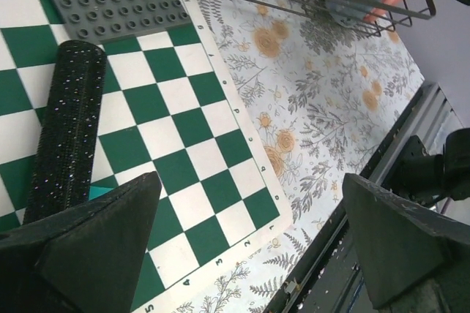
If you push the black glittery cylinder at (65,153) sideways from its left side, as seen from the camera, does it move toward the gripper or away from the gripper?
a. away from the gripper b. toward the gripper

b.

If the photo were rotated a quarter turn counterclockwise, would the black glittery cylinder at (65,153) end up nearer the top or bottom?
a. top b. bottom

b.

